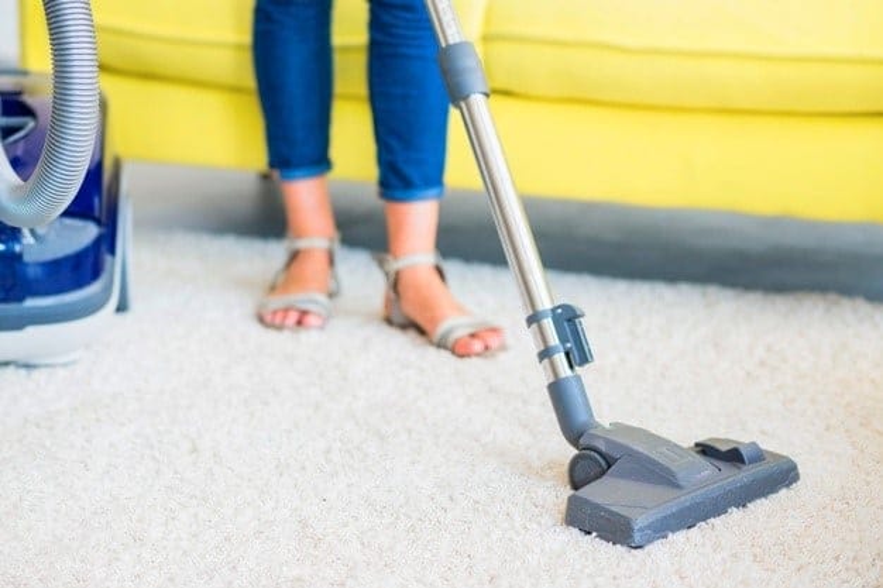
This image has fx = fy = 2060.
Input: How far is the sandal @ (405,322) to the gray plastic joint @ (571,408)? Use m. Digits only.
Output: 0.639
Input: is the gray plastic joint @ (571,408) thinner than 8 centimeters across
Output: yep
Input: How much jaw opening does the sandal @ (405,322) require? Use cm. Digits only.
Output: 8.7
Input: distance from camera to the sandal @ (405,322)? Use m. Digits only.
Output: 2.886
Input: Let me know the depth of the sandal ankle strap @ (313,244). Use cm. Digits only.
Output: 300.4
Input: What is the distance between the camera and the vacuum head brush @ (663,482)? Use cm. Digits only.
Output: 219.9
